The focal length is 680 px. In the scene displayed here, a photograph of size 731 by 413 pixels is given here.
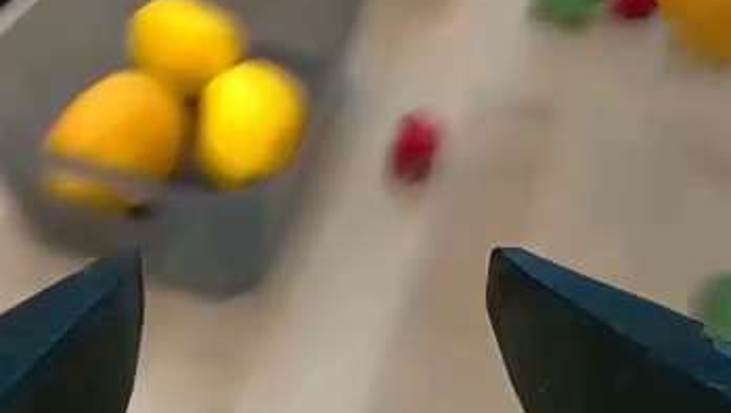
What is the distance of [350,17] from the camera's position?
358 millimetres

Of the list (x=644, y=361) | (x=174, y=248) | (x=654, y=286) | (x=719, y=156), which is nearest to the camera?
(x=644, y=361)

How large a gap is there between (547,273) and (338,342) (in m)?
0.203

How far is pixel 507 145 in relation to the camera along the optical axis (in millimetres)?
383

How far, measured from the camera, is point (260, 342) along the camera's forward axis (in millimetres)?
286

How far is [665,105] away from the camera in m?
0.419

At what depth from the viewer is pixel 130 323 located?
0.310ft

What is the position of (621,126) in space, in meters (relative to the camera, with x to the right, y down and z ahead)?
(0.140, -0.045, 0.404)

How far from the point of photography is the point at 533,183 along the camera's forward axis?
0.366 metres

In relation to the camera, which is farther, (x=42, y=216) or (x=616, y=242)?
(x=616, y=242)

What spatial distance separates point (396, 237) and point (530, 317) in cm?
23.4

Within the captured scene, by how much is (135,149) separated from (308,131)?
77 millimetres

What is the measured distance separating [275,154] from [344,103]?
103mm

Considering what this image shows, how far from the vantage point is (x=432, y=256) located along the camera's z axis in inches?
12.90

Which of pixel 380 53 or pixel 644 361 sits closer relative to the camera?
pixel 644 361

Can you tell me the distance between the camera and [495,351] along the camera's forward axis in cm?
30.1

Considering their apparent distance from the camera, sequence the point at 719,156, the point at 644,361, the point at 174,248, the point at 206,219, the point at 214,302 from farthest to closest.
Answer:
the point at 719,156, the point at 214,302, the point at 174,248, the point at 206,219, the point at 644,361

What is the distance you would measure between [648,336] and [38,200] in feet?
0.821

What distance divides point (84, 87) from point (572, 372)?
30.9 cm

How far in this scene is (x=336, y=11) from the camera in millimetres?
377

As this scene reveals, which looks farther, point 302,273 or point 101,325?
point 302,273

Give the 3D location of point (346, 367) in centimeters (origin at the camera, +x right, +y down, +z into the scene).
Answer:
(-0.9, 6.6, 28.6)

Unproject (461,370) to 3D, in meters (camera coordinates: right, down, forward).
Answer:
(0.038, 0.067, 0.293)
